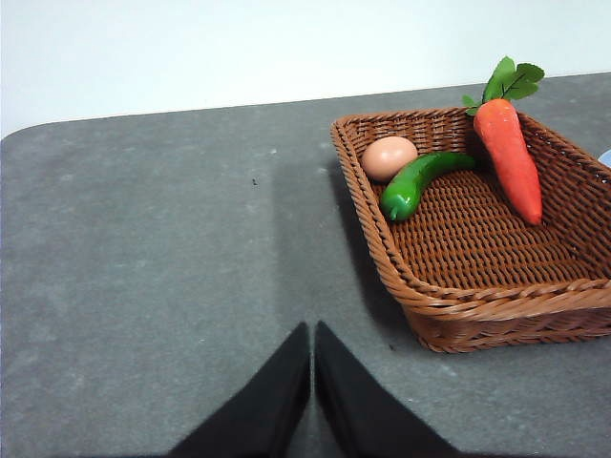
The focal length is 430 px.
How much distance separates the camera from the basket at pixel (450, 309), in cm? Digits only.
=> 21.1
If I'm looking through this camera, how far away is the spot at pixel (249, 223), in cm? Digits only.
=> 40.5
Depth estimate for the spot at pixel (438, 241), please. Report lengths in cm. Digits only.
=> 34.6
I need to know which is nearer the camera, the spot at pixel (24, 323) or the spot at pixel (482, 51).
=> spot at pixel (24, 323)
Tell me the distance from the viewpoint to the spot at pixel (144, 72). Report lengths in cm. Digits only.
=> 65.9
